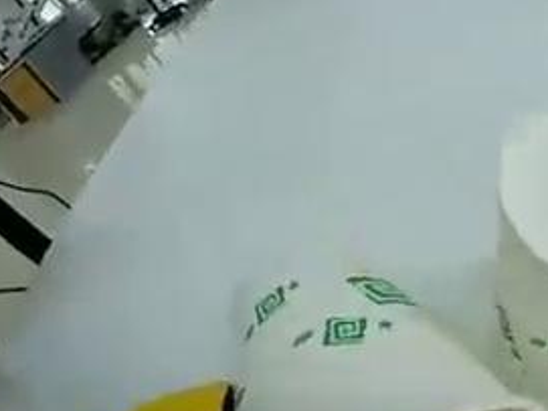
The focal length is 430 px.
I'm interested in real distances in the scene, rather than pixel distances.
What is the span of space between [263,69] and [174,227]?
0.590 ft

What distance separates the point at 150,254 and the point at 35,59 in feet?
15.280

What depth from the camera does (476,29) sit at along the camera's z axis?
264mm

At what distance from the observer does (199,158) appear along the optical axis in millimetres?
335

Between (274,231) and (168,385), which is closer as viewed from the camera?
(168,385)

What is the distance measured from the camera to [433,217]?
0.191 meters

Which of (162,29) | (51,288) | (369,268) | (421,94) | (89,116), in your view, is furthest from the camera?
(162,29)

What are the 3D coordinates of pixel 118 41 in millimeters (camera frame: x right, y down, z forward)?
(-1924, -2033, 4760)

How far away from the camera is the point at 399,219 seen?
20.2 centimetres

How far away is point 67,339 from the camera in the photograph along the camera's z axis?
10.52 inches

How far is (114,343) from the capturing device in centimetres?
24.3

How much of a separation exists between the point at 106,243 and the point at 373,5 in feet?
1.057

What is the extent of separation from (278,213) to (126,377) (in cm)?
13.0

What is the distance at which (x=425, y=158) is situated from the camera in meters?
0.216

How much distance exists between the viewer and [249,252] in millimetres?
239

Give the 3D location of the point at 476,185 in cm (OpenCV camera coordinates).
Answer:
(9.8, -0.8, 19.0)

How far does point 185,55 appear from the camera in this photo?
53.7 centimetres

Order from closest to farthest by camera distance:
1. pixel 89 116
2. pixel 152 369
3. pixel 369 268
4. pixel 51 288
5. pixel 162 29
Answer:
pixel 369 268 < pixel 152 369 < pixel 51 288 < pixel 89 116 < pixel 162 29

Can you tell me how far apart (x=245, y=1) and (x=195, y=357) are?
52.7 cm

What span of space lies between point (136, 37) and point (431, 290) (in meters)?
5.056

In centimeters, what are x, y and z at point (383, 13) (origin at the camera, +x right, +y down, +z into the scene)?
(10.0, -16.9, 34.4)

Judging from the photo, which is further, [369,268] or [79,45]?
[79,45]
